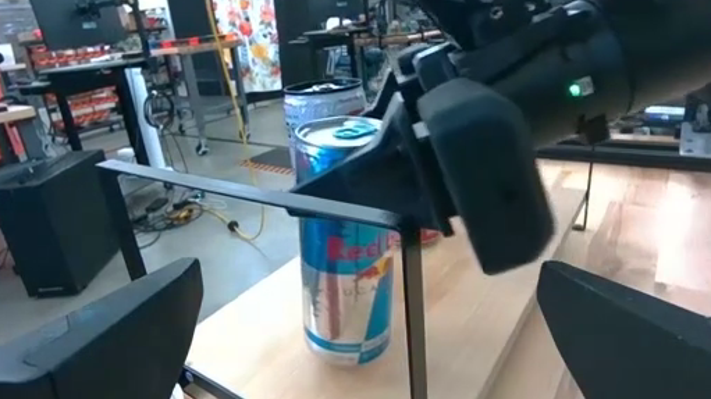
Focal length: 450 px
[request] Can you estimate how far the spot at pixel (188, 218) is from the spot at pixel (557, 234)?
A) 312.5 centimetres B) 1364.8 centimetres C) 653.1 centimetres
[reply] A
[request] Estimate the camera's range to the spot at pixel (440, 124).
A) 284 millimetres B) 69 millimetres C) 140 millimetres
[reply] C
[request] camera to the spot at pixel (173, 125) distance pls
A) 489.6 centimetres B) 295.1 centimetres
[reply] A
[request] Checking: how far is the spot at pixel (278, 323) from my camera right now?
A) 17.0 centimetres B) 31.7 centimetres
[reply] B
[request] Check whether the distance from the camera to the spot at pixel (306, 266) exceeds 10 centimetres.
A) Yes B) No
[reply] A
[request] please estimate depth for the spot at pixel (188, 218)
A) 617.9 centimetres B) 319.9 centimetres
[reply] B
